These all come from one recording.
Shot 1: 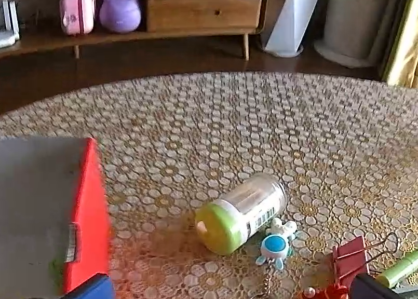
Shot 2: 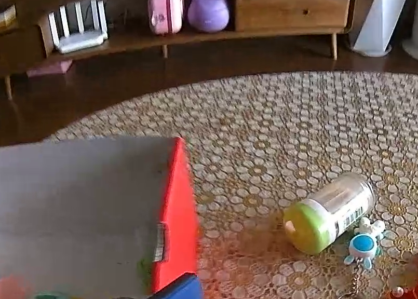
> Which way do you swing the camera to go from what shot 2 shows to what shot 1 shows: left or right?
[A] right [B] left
[A]
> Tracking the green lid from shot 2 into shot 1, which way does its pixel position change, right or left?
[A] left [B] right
[A]
